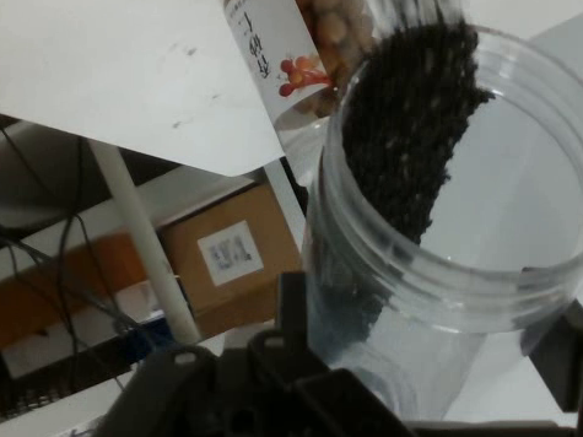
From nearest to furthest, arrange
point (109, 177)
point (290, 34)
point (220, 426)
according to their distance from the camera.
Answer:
point (220, 426), point (290, 34), point (109, 177)

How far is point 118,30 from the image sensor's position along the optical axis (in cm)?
39.6

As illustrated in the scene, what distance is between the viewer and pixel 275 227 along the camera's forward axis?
134.6 centimetres

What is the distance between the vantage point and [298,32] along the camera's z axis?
12.73 inches

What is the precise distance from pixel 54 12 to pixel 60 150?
1052mm

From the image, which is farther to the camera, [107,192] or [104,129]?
[107,192]

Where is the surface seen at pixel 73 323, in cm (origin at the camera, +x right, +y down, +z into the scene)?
(-37.7, 18.1, 129.6)

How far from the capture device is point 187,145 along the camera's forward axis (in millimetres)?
652

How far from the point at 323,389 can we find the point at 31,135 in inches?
51.63

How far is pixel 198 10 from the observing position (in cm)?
41.1

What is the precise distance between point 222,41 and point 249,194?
904 millimetres

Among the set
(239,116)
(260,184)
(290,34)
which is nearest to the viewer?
(290,34)

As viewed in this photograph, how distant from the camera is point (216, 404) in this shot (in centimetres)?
13.7

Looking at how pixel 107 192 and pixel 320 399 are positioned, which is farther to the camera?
pixel 107 192

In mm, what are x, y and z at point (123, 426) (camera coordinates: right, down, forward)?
(-26, 32, 115)

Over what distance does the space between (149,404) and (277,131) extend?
23.2cm

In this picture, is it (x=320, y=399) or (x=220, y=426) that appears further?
(x=220, y=426)

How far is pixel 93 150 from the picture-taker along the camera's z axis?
4.154 feet

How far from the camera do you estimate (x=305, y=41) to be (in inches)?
12.70

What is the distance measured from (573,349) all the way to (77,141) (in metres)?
1.239

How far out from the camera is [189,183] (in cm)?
126.0

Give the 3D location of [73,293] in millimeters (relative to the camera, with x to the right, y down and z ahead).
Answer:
(-372, 129, 1278)

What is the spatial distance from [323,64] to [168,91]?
213mm
